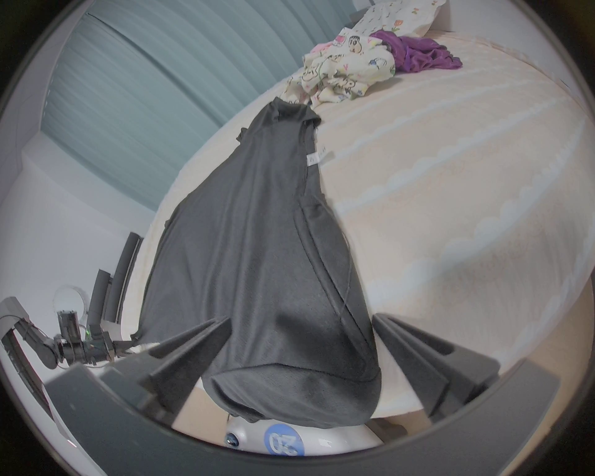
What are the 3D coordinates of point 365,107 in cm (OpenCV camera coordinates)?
(10.3, -19.6, 19.0)

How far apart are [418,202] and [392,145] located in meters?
0.077

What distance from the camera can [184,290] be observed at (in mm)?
215

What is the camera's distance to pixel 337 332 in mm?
90

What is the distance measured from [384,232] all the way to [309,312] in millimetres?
78

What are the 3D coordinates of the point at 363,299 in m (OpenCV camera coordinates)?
(0.043, 0.040, 0.097)

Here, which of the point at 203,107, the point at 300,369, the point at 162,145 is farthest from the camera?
the point at 162,145

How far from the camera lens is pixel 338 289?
10.0cm

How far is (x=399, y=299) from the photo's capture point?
0.086 m

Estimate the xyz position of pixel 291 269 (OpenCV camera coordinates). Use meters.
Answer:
(-0.004, 0.025, 0.129)

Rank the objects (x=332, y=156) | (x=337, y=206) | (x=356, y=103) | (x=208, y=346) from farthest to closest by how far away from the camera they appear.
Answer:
(x=356, y=103) → (x=332, y=156) → (x=337, y=206) → (x=208, y=346)

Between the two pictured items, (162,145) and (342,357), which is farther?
(162,145)

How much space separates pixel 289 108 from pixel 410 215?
29.6 centimetres

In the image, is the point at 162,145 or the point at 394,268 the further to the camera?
the point at 162,145

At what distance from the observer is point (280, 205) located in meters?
0.178

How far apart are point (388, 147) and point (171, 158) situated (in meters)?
2.138

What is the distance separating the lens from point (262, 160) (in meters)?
0.257

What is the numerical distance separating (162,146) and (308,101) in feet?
6.286

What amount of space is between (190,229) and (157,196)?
2.329 metres

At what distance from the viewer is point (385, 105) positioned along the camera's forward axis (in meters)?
0.170

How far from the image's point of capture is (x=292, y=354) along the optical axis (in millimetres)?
95

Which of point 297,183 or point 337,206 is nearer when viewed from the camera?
point 337,206

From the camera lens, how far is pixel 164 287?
27.0 centimetres
